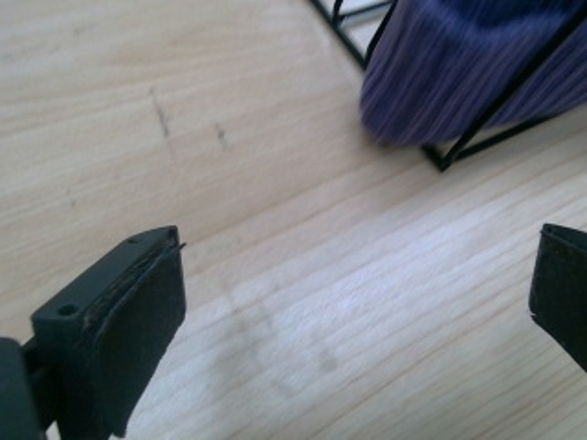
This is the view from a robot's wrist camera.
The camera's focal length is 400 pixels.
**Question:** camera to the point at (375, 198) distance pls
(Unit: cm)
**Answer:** Estimated at 15.7 cm.

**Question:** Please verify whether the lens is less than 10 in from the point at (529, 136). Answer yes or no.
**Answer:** yes

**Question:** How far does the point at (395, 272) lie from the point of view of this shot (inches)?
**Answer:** Looks like 5.7 in.

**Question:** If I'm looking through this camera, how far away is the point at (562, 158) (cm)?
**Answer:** Somewhere near 16.1 cm.

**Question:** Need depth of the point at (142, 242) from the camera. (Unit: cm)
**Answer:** About 8.4 cm from the camera.

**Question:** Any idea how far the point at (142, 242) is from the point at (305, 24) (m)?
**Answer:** It comes to 0.160 m.

